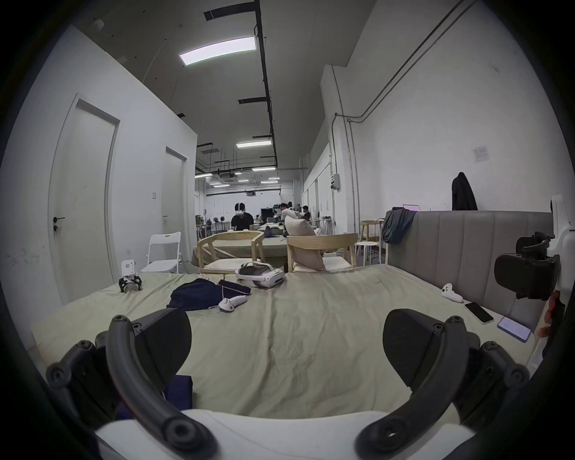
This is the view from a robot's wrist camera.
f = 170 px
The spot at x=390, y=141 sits 2.53 m from the camera.
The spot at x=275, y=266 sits 2.25 m from the camera.
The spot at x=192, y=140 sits 3.23 m from the camera.
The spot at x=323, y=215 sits 5.65 m from the camera.
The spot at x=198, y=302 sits 0.61 m from the camera.
